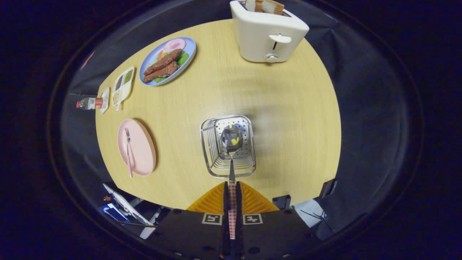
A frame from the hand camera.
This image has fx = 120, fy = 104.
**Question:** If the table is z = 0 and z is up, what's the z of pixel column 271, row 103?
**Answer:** about 0.0 cm

